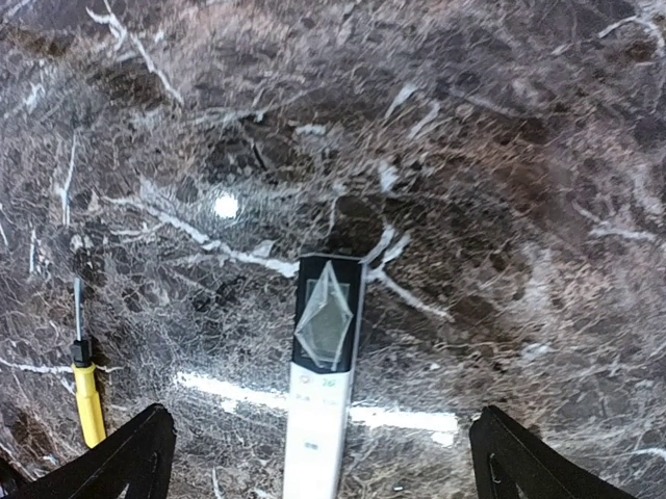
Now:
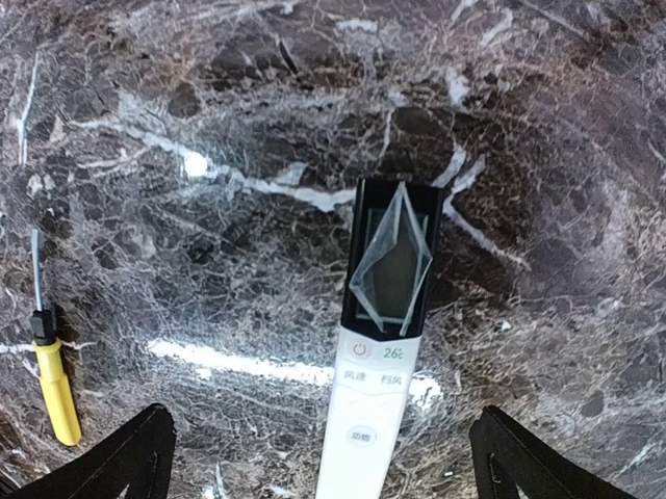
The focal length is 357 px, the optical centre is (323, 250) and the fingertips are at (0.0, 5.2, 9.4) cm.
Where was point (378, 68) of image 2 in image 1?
[325, 165]
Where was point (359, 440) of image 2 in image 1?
[310, 448]
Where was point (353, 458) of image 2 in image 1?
[307, 463]
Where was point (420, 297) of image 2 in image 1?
[349, 343]
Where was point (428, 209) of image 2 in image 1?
[349, 279]
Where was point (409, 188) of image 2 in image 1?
[334, 264]
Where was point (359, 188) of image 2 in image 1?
[301, 265]
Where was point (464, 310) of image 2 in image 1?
[397, 353]
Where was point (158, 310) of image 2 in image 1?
[171, 344]
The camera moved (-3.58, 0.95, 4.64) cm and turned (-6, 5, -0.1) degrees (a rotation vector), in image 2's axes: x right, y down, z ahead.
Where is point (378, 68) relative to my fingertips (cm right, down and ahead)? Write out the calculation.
In image 1: (325, 165)
Lens distortion: significant, but it mostly cancels in the depth
With the camera's turn undone = (325, 165) rotated by (6, -5, 0.1) degrees = (294, 124)
Shift in x = 294 - 378 = -84 px
Pixels from centre = 294 - 323 = -29 px
Depth = (focal length * move right - pixels from centre * move ahead) / shift = (357 * (-3.58) - (-29) * 4.64) / (-84) = (-1278.06 - (-134.56)) / (-84) = -1143.5 / (-84) = 13.6 cm
Right of the camera ≈ 2.3 cm
Down from the camera ≈ -7.7 cm
From the fingertips = (right, down, depth) - fingertips = (2.3, -7.7, 13.6) - (0.0, 5.2, 9.4) = (2.3, -12.9, 4.2) cm
Between the fingers? no
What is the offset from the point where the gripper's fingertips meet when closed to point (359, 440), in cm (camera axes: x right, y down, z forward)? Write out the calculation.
In image 1: (310, 448)
Lens distortion: too large to triangulate
Depth ≈ 12.7 cm
Right of the camera ≈ 1.5 cm
Down from the camera ≈ 7.5 cm
From the fingertips = (right, down, depth) - fingertips = (1.5, 7.5, 12.7) - (0.0, 5.2, 9.4) = (1.5, 2.3, 3.3) cm
Between the fingers? no
